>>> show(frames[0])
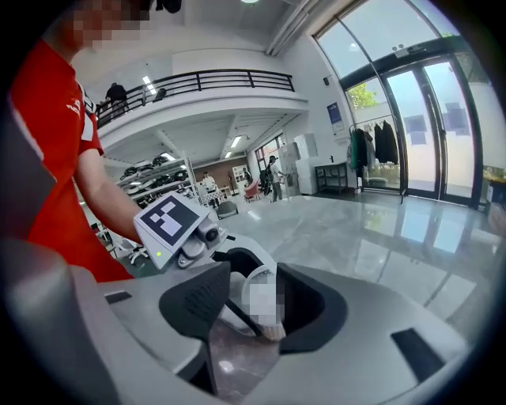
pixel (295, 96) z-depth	8 feet
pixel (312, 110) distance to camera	8 feet
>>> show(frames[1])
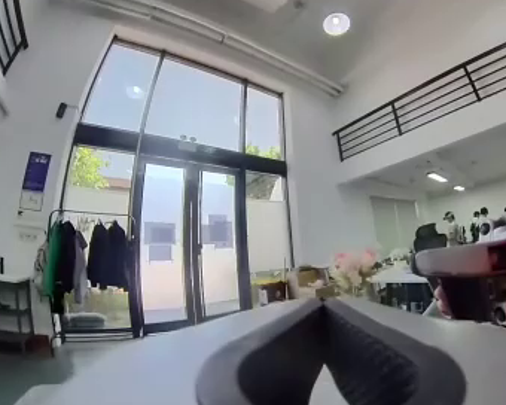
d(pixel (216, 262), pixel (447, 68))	15 feet
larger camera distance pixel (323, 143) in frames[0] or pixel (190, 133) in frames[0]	pixel (190, 133) in frames[0]
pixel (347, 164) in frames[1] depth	13 feet
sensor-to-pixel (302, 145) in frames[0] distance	9 feet
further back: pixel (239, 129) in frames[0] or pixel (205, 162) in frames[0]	pixel (205, 162) in frames[0]
